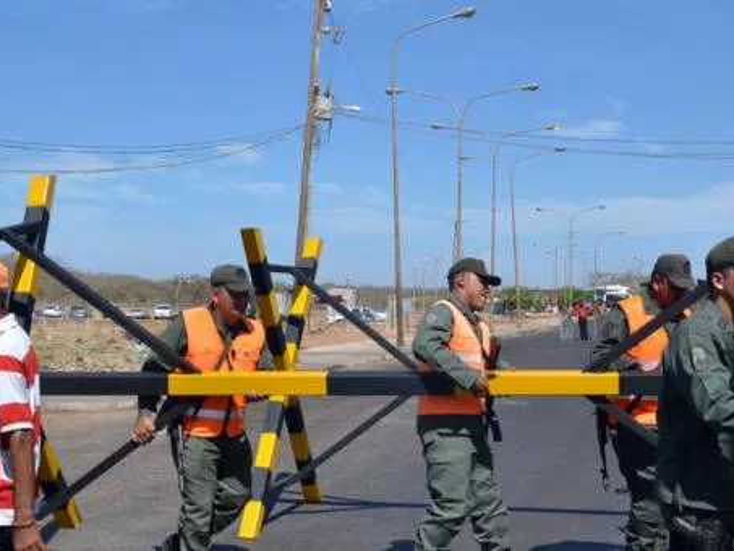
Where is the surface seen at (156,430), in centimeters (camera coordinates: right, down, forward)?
(-112, 83, 576)

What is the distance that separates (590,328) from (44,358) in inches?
1123

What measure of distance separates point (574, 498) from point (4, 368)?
5.68 m

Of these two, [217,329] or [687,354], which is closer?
[687,354]

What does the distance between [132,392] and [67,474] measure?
4375 millimetres

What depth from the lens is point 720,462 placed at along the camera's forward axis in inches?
146

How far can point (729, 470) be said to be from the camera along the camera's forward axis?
3.69m

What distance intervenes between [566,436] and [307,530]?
5796 mm

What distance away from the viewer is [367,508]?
795 cm

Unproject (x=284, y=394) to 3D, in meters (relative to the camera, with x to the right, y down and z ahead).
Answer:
(-0.44, 0.63, 5.66)

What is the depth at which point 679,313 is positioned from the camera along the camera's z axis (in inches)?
222

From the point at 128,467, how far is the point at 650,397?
5.85 meters

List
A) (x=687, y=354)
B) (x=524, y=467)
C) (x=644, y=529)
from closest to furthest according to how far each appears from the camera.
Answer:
(x=687, y=354) < (x=644, y=529) < (x=524, y=467)

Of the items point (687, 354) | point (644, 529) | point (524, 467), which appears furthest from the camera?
point (524, 467)

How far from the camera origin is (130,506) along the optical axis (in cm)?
813

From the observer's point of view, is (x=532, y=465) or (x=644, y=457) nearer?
(x=644, y=457)

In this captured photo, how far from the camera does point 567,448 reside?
11.3 m

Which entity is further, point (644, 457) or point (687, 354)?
point (644, 457)

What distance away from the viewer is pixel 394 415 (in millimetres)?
14732

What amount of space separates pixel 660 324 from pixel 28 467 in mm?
3091

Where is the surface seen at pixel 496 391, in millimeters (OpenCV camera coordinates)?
(657, 588, 5386)

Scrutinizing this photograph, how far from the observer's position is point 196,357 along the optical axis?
5958 millimetres

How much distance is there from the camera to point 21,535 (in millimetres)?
3665
